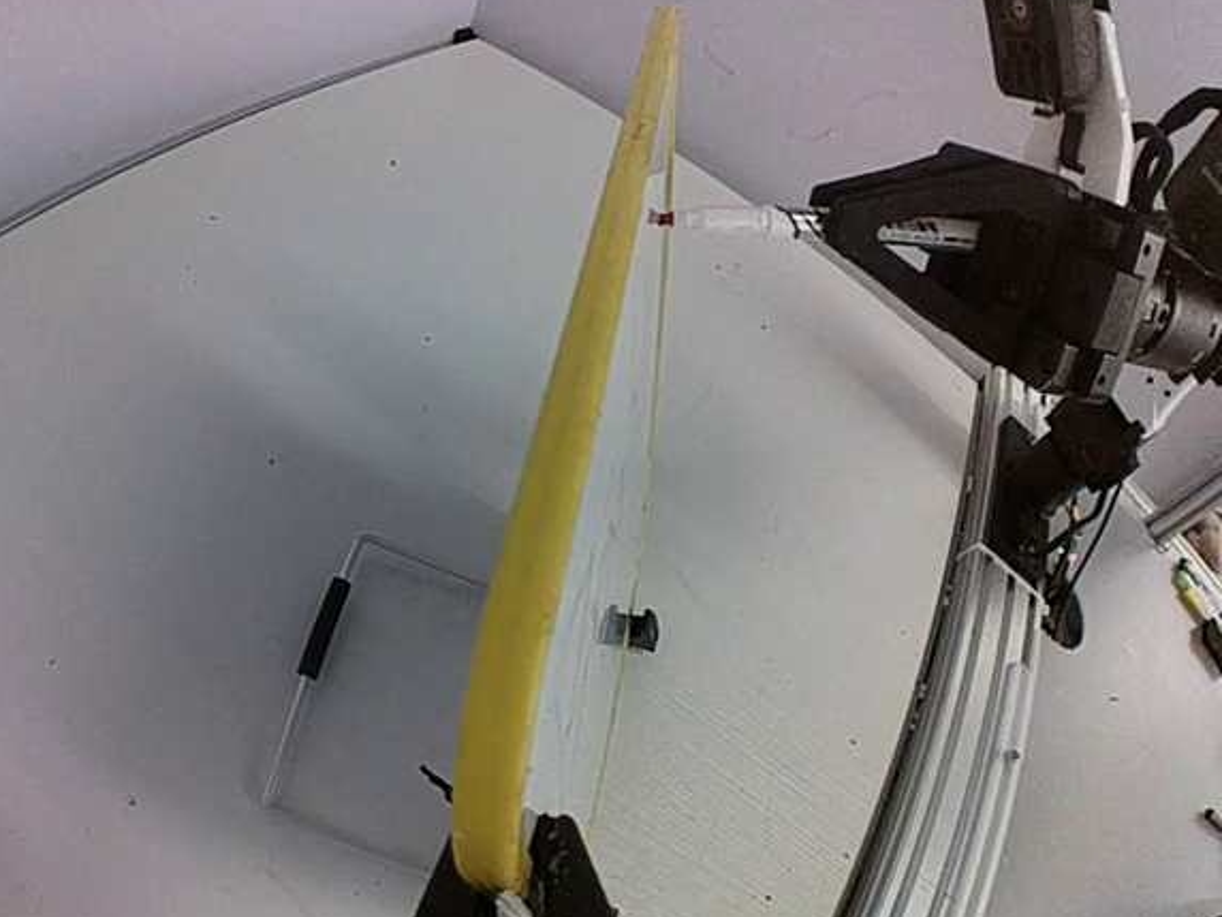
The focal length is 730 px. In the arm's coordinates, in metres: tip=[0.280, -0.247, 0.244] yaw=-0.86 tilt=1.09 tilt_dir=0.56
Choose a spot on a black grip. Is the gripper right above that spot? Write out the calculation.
Black grip: at (332, 608)
Spot straight below the gripper: (366, 895)
Error right in the image ≈ -0.029 m
Error up in the image ≈ 0.140 m
Image right, in the arm's axes = (cos(yaw), sin(yaw)) = (cos(-0.86), sin(-0.86)) = (0.652, -0.758)
Image up, in the arm's axes = (-sin(yaw), cos(yaw)) = (0.758, 0.652)
Move = error right * image right + error up * image up = -0.029 * (0.652, -0.758) + 0.140 * (0.758, 0.652) = (0.087, 0.113) m
Target = tip + move = (0.280, -0.247) + (0.087, 0.113) = (0.367, -0.134) m
Distance to move = sqrt(0.087^2 + 0.113^2) = 0.143 m
Lined up (within 0.02 m)? 0.143 >= 0.02, so no
